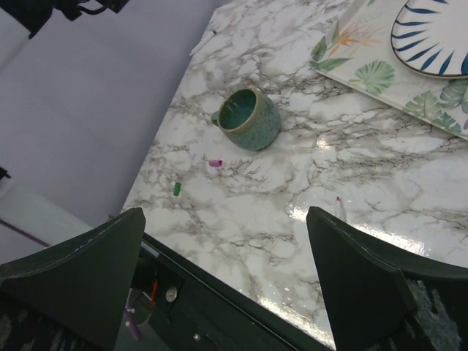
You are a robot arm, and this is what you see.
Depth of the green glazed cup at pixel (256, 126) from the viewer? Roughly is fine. 491 mm
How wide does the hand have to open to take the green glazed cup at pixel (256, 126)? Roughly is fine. 118 mm
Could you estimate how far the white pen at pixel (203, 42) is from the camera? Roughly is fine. 865 mm
